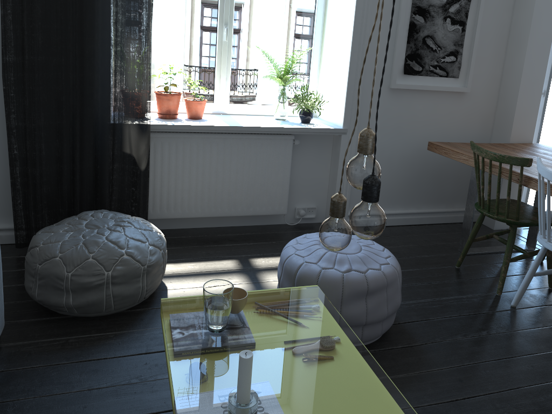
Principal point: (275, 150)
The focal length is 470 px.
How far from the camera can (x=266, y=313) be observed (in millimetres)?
10143

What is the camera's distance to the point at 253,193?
3363 millimetres

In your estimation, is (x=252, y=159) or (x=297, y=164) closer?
(x=252, y=159)

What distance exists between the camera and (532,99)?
3635 millimetres

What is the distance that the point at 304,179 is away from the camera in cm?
356

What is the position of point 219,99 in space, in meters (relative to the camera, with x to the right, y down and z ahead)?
(-0.43, -0.38, 3.60)

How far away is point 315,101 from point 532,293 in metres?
1.84

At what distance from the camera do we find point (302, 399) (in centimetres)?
947

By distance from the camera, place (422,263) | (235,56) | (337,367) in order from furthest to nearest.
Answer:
(337,367), (235,56), (422,263)

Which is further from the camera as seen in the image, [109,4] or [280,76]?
[280,76]

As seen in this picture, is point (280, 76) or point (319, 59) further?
point (319, 59)

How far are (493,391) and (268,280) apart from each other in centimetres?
123

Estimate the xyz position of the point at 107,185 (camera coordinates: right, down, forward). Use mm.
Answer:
(-1018, 209, 2858)

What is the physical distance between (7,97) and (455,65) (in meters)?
3.02

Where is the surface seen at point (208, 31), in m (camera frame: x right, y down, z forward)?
(-0.50, -0.87, 3.47)

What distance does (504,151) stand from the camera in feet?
10.8

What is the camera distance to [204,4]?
3.42 metres

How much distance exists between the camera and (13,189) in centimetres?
274

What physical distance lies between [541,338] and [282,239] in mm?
1613

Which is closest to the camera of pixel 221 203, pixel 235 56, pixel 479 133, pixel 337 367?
pixel 221 203

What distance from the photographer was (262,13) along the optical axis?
356cm

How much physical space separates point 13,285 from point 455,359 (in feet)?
7.19

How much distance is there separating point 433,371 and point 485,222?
7.14ft
